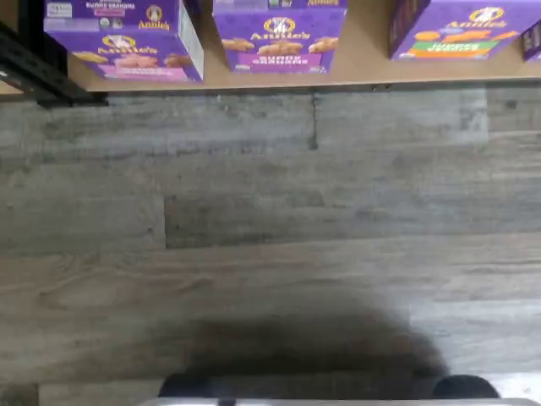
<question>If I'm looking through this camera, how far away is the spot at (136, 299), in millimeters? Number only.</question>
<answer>780</answer>
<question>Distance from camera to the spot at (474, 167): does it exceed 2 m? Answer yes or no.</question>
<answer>No</answer>
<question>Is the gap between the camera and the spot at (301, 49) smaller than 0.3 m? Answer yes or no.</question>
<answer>No</answer>
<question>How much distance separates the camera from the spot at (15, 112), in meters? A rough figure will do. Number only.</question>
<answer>0.80</answer>
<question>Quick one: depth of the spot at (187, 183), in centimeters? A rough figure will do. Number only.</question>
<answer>79</answer>
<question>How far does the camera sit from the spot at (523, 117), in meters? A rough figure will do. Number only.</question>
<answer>0.79</answer>
